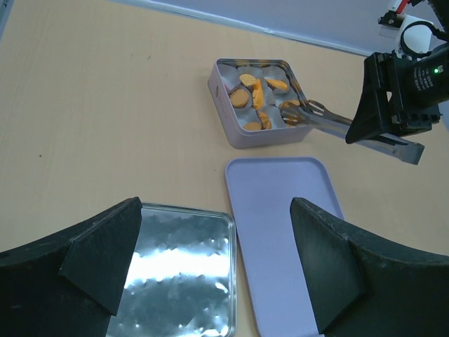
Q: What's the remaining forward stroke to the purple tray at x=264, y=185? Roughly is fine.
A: about 22 centimeters
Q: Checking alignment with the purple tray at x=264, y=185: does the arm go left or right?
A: right
